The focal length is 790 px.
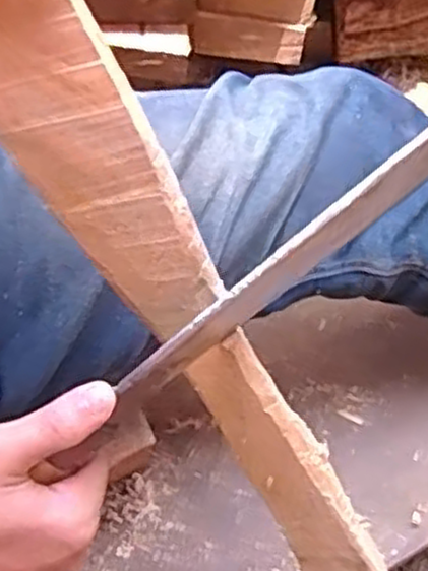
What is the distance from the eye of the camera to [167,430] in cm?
72.4

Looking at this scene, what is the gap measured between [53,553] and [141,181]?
0.533 feet

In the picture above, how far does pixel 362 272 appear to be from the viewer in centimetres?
53.6

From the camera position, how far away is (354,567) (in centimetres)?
47.9

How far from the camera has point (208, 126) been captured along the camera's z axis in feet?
1.612

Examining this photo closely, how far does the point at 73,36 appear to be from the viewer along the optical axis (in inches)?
10.93

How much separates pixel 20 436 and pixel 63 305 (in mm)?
146

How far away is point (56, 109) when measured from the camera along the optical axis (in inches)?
11.76

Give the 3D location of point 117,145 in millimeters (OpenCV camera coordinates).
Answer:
(-36, -53, 305)

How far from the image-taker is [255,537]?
0.681 metres

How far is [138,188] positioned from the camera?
316 mm

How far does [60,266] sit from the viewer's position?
1.510 feet

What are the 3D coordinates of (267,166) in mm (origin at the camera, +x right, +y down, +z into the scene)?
(34, -75, 492)

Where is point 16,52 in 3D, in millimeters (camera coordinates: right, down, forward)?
(-70, -83, 288)
